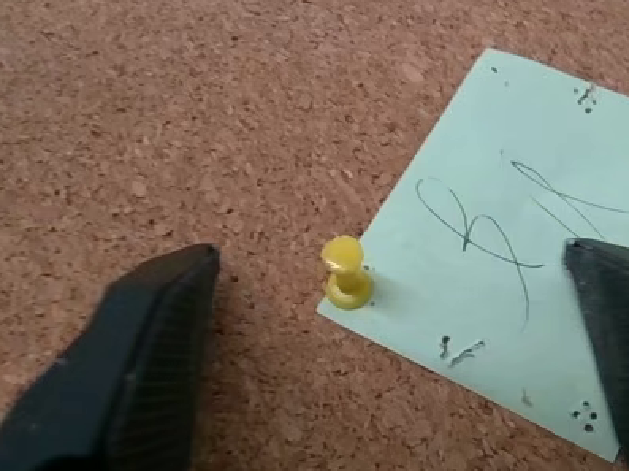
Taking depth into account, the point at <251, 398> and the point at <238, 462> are 1 centimeter apart.
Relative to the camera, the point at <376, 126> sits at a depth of 13 centimeters.
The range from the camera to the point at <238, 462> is 9 centimeters.
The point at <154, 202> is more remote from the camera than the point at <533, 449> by 3 centimeters.
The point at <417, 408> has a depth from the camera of 9 centimeters.
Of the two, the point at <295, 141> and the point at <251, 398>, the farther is the point at <295, 141>.
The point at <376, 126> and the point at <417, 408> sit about 6 centimeters from each other.
